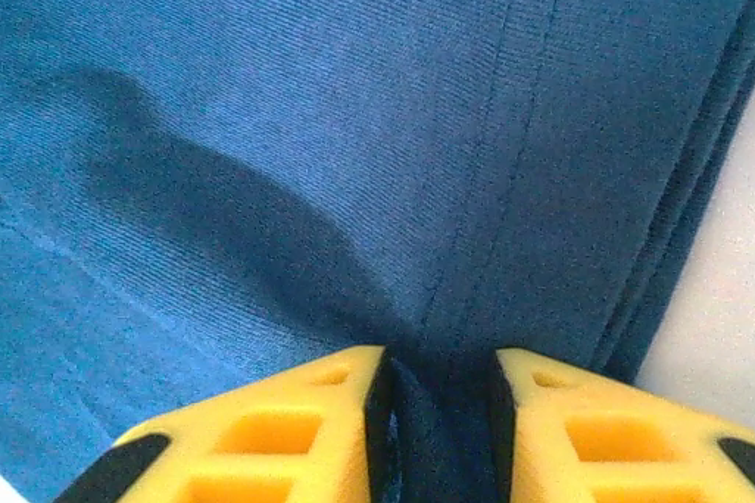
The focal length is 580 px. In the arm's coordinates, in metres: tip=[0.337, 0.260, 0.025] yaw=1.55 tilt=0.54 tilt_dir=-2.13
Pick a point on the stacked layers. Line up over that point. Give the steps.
Stacked layers: at (333, 36)
Where the gripper would land: (443, 372)
Error right in the image ≈ -0.022 m
Error up in the image ≈ 0.054 m
Image right, in the arm's axes = (cos(yaw), sin(yaw)) = (cos(1.55), sin(1.55)) = (0.021, 1.000)
Image up, in the arm's axes = (-sin(yaw), cos(yaw)) = (-1.000, 0.021)
Move = error right × image right + error up × image up = -0.022 × (0.021, 1.000) + 0.054 × (-1.000, 0.021) = (-0.054, -0.021) m
Target = tip + move = (0.337, 0.260) + (-0.054, -0.021) = (0.283, 0.239) m
Length of the move = √((-0.054)² + (-0.021)²) = 0.058 m
Lined up before moving (within 0.02 m)? 0.058 ≥ 0.02, so no
